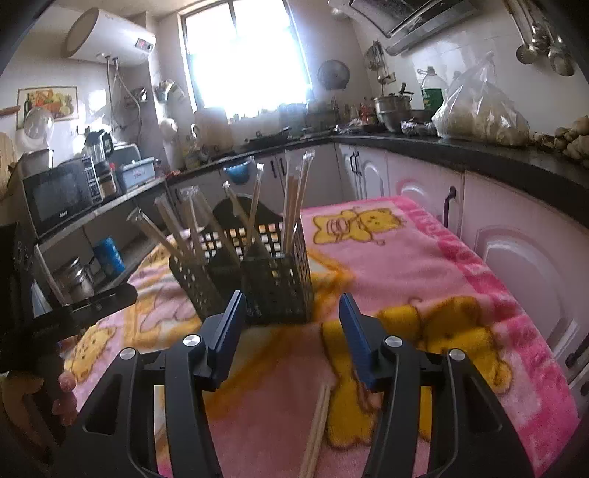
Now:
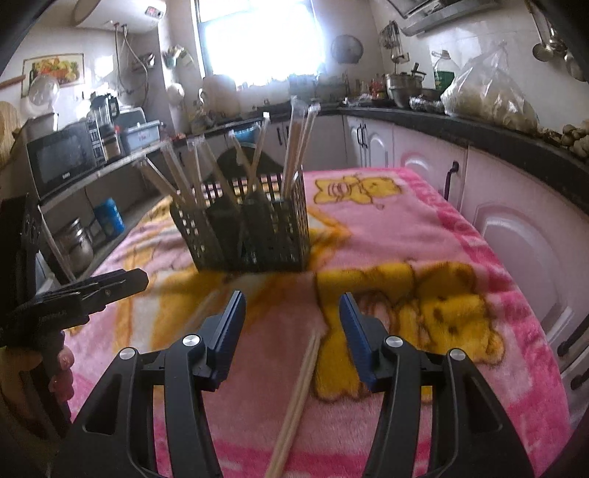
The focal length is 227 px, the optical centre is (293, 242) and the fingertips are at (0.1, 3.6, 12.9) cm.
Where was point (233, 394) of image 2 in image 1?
[249, 447]
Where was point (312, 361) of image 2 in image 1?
[324, 412]
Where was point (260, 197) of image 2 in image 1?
[260, 249]
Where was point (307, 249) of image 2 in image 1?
[311, 297]
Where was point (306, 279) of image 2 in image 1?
[312, 330]
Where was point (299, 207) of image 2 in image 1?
[300, 257]
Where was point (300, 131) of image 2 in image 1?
[298, 184]
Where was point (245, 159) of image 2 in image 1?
[242, 211]
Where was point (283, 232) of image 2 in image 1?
[285, 286]
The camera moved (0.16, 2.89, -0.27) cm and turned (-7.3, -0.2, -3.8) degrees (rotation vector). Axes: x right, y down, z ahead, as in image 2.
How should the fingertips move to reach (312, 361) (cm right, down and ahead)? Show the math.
Match in image 1: (324, 412)
Lens distortion: too large to triangulate
Depth by eye ≈ 18.6 cm
Right of the camera ≈ 1.8 cm
Down from the camera ≈ 10.9 cm
Offset = (right, down, depth) − fingertips = (1.8, 10.9, 18.6) − (0.1, 3.6, 12.9) = (1.7, 7.3, 5.7) cm
Between the fingers? no
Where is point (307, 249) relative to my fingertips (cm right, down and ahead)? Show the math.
Match in image 1: (311, 297)
Lens distortion: too large to triangulate
Depth by eye ≈ 31.7 cm
Right of the camera = (x − centre x) × depth / focal length = (307 − 293) × 31.7 / 227 = 2.0 cm
Down from the camera = (y − centre y) × depth / focal length = (249 − 242) × 31.7 / 227 = 1.0 cm
Offset = (right, down, depth) − fingertips = (2.0, 1.0, 31.7) − (0.1, 3.6, 12.9) = (1.9, -2.6, 18.8) cm
Between the fingers? no
